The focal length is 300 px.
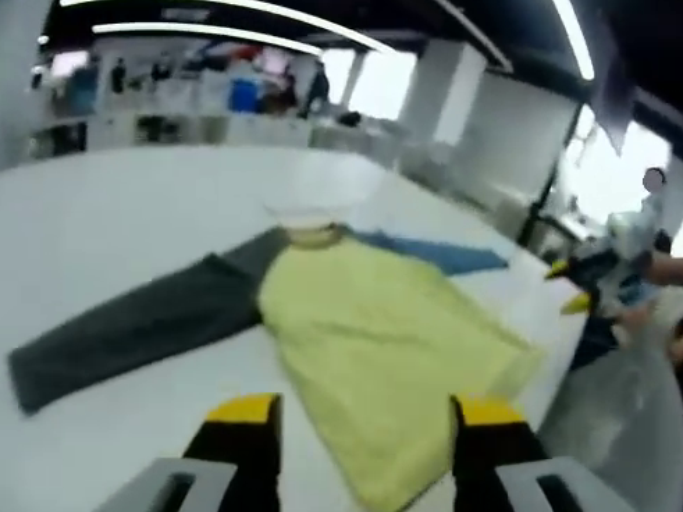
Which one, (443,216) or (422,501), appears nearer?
(422,501)

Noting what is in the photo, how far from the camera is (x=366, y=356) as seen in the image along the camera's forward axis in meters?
0.310

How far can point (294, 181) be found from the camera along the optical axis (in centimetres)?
79.2

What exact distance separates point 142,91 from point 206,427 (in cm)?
554.9

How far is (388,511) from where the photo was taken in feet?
0.539

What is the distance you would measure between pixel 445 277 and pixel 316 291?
0.794 feet

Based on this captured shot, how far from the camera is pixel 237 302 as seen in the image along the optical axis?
0.337 metres

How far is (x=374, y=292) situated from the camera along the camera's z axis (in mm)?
424

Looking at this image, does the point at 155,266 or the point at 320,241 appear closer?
the point at 155,266

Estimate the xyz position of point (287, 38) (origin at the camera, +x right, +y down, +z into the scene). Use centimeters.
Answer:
(-124.3, -465.6, 499.4)

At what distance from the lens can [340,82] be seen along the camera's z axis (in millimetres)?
5414

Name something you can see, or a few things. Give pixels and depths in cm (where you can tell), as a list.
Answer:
- dark grey sleeve (130, 330): 24.9 cm
- white table (74, 253)
- blue sleeve (436, 249): 62.9 cm

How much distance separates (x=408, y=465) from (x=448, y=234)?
63.4 centimetres

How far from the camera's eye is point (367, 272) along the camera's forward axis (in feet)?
1.551

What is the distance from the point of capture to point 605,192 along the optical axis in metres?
2.608

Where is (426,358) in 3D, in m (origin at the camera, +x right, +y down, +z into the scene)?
(0.101, 0.122, 0.329)

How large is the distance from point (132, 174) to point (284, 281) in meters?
0.561

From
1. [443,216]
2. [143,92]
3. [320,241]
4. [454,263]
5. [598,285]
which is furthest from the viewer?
[143,92]
